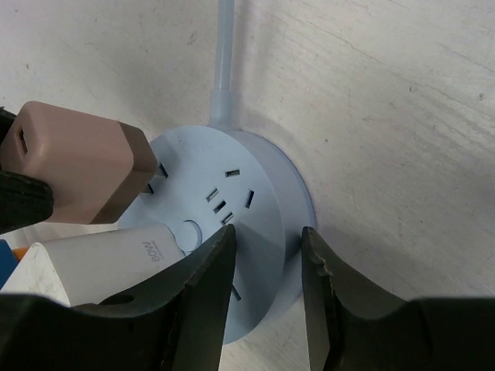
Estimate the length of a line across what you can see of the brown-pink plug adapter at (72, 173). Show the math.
True size ~ 4.1 cm
Endpoints: (61, 221), (87, 113)
Size in pixels = sqrt((87 - 61)**2 + (221 - 113)**2) = 111 px
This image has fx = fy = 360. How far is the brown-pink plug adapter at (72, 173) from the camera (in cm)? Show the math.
Distance = focal length * true size / size in pixels = 360 * 4.1 / 111 = 13.3 cm
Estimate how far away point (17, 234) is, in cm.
29.5
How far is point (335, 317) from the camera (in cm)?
6.2
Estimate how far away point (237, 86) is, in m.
0.182
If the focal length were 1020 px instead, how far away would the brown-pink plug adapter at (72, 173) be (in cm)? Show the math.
Distance = focal length * true size / size in pixels = 1020 * 4.1 / 111 = 37.7 cm
